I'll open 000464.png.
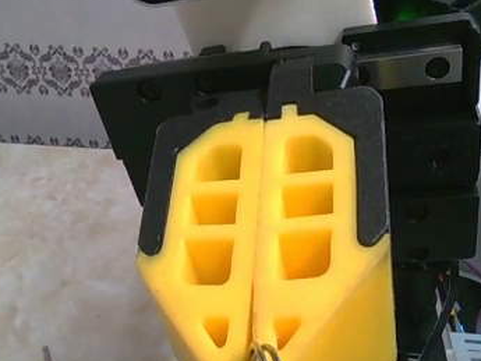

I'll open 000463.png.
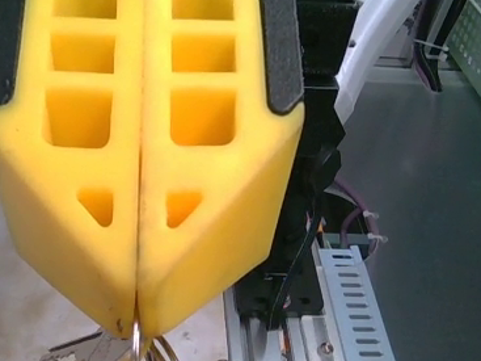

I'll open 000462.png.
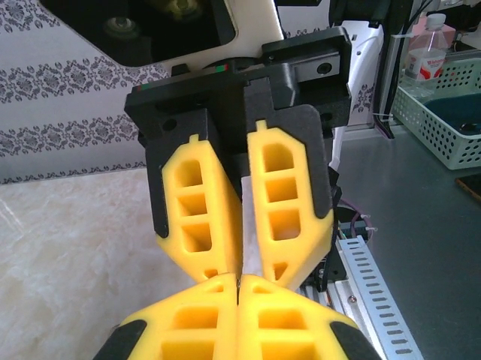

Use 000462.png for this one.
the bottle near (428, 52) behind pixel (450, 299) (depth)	23.3 cm
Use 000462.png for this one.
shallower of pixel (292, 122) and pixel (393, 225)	Pixel (292, 122)
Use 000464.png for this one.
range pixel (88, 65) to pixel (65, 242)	28.2 cm
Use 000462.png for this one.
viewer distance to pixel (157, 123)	12.7 cm
